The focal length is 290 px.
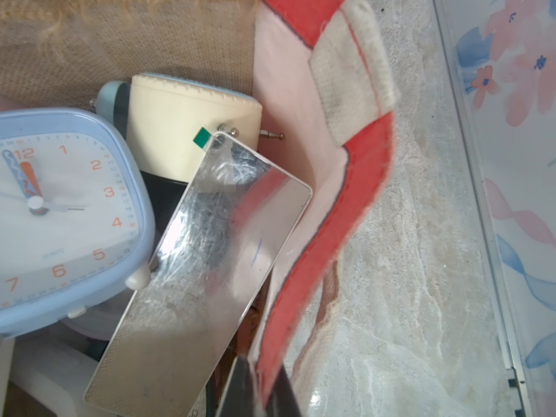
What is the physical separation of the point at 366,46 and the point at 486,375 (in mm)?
378

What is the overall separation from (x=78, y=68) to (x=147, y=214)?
92 millimetres

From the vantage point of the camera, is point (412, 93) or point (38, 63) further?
point (412, 93)

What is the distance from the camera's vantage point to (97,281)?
0.411 ft

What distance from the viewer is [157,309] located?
0.555ft

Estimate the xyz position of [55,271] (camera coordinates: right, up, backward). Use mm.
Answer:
(-98, -26, -122)

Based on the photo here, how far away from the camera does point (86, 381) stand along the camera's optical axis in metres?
0.173

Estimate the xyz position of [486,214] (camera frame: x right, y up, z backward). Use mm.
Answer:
(270, -7, -380)

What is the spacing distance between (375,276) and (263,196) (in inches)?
8.46

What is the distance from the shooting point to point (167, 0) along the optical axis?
4.65 inches

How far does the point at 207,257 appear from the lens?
17.0 cm

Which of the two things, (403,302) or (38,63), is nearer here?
(38,63)

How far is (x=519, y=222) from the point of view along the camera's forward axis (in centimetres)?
35.3

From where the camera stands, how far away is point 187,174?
16.9 cm

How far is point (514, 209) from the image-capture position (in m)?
0.359

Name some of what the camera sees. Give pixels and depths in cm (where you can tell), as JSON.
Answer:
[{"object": "cream clock", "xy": [184, 117], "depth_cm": 16.1}, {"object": "light blue square clock", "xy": [6, 219], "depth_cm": 12.1}, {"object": "mirror-faced flat slab", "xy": [197, 285]}]

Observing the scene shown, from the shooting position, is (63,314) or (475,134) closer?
(63,314)

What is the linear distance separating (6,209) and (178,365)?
122 millimetres
